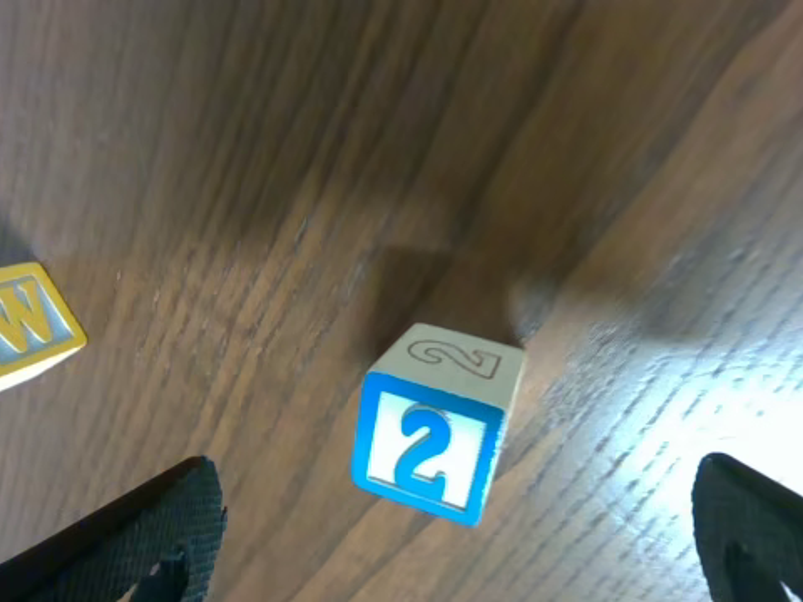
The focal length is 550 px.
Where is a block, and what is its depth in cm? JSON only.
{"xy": [442, 378], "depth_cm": 10.8}
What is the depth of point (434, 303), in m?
0.13
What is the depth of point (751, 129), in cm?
10.5
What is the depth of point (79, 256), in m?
0.16
